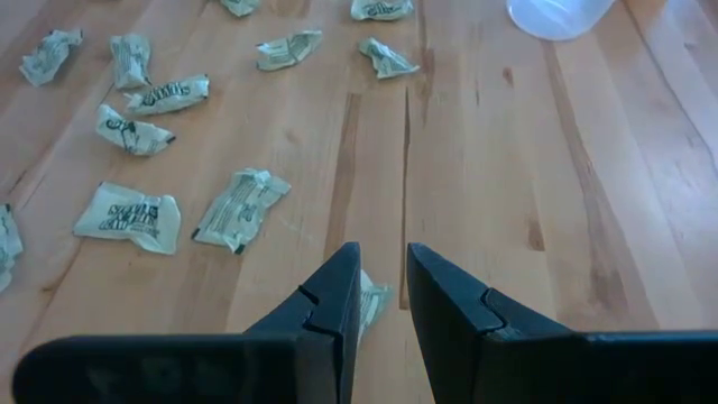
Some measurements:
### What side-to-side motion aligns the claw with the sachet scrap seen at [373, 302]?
2 mm left

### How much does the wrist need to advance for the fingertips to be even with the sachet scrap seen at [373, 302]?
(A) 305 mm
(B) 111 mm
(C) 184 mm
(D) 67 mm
D

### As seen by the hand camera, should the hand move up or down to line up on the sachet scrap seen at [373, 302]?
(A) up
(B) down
B

